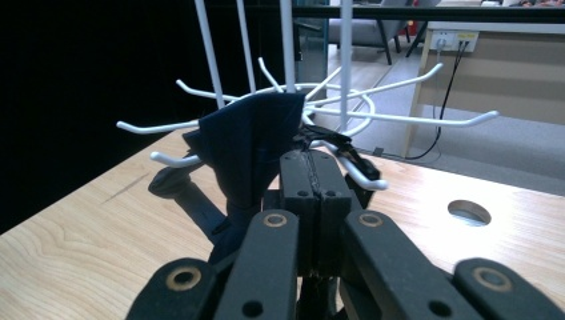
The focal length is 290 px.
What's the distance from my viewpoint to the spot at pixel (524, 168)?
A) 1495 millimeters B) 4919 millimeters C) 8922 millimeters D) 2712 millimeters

A) 1495 millimeters

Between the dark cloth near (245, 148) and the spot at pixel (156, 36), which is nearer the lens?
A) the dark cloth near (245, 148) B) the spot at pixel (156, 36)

A) the dark cloth near (245, 148)

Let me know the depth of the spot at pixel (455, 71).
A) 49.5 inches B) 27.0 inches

A) 49.5 inches

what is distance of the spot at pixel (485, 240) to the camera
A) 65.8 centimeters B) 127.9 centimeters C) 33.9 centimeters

C) 33.9 centimeters

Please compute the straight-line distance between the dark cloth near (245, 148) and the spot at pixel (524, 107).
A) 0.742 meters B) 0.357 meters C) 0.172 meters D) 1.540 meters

D) 1.540 meters

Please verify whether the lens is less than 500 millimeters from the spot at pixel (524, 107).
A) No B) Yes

A) No

